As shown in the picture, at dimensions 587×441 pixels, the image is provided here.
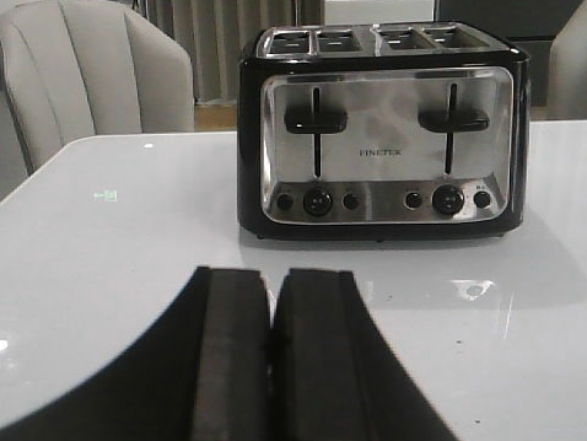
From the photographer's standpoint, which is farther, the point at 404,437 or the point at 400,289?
the point at 400,289

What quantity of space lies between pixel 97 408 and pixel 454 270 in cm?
49.3

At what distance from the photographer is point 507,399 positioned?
1.272 ft

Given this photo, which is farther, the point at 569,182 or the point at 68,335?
the point at 569,182

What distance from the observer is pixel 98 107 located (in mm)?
1649

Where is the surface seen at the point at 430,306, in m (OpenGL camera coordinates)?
(0.107, -0.067, -0.484)

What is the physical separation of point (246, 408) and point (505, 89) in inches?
19.34

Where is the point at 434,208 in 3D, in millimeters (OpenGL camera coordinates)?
(127, 11, -551)

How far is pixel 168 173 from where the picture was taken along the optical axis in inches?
31.16

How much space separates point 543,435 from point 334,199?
26.0cm

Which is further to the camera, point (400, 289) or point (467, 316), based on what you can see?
point (400, 289)

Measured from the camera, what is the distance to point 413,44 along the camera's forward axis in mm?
621

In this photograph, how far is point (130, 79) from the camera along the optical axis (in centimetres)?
167.5

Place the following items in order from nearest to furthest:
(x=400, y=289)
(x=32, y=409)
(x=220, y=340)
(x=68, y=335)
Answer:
1. (x=220, y=340)
2. (x=32, y=409)
3. (x=68, y=335)
4. (x=400, y=289)

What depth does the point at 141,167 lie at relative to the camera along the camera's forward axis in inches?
32.12

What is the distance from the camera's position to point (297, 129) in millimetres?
510

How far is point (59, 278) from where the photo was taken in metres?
0.541

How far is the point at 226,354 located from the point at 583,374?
384mm

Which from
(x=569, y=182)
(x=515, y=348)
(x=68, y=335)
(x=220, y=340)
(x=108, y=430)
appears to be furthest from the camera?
(x=569, y=182)

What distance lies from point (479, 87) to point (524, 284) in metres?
0.169

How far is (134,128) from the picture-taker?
67.75 inches

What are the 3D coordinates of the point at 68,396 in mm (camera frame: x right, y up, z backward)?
(-27, -21, -75)

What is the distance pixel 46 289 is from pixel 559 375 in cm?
40.5
